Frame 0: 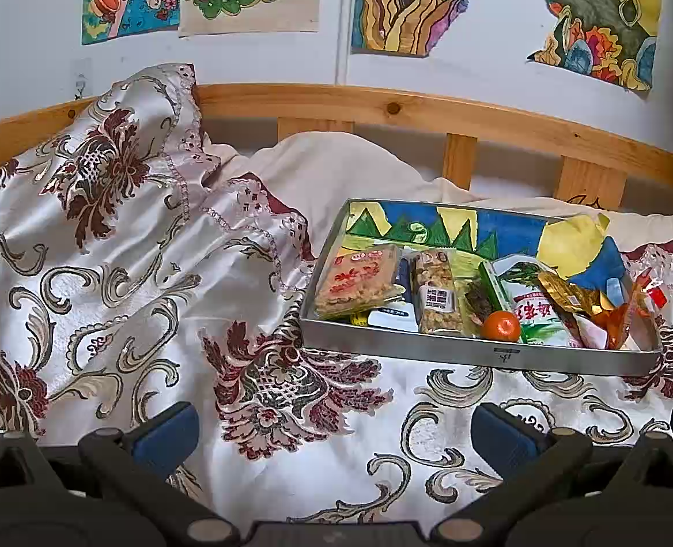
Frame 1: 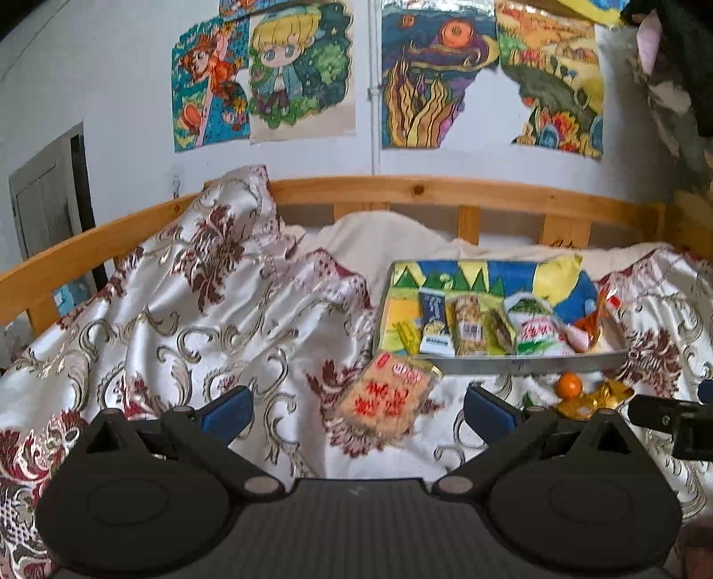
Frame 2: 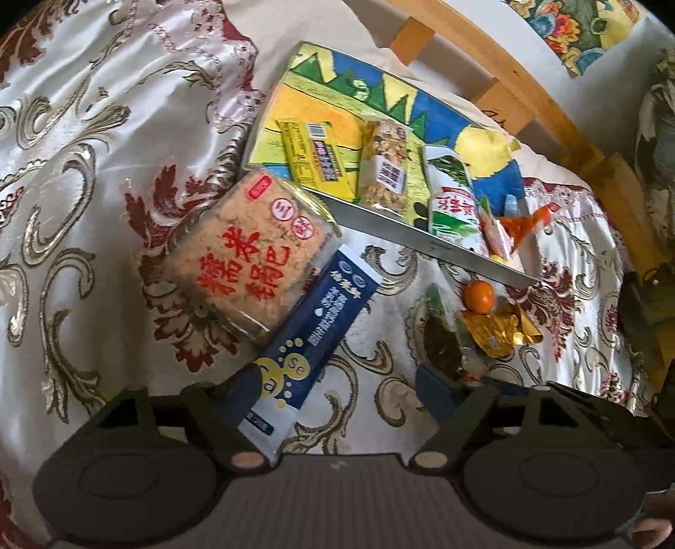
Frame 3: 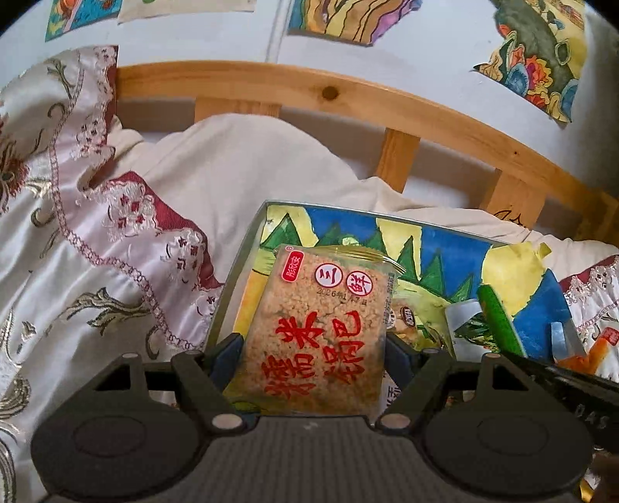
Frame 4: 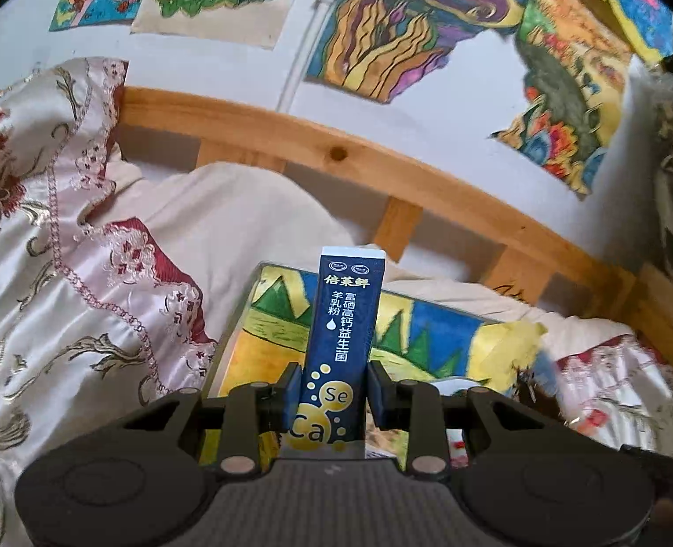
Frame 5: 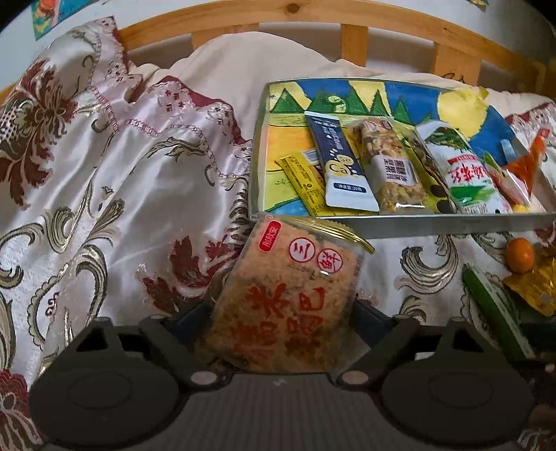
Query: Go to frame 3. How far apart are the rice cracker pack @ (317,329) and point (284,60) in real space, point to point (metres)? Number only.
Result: 0.388
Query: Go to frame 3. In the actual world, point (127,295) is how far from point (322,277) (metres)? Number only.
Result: 0.129
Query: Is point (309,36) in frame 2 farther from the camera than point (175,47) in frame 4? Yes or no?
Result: no
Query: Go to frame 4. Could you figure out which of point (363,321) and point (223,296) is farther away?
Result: point (223,296)
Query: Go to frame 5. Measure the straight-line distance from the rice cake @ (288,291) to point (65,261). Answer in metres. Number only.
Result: 0.202
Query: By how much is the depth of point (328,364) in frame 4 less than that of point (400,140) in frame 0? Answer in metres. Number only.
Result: 0.490
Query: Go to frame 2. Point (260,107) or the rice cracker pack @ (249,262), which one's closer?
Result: rice cracker pack @ (249,262)
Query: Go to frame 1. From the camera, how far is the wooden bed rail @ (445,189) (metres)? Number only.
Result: 0.615
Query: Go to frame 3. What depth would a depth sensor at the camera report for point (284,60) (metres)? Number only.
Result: 0.337
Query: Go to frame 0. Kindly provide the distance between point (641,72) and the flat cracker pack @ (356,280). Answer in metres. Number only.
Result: 0.637
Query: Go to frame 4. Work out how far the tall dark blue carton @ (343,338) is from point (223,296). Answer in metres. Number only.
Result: 0.202
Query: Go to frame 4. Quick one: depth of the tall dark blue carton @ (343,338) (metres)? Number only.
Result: 0.143
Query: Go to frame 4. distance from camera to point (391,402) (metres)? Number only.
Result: 0.101
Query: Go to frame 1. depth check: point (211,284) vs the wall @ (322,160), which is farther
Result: wall @ (322,160)
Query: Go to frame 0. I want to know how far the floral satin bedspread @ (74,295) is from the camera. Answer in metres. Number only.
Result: 0.342
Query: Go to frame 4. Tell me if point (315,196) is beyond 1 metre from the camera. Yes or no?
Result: no
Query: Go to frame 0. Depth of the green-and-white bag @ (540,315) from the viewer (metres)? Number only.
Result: 0.386
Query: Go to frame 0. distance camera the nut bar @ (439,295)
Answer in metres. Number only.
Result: 0.398
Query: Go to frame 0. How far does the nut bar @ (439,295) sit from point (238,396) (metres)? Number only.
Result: 0.207
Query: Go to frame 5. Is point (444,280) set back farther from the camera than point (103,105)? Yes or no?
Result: no
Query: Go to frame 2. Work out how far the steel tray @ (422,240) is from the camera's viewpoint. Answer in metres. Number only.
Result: 0.277
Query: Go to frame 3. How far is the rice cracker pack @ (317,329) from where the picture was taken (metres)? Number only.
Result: 0.146
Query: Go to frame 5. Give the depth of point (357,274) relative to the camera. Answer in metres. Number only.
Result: 0.159
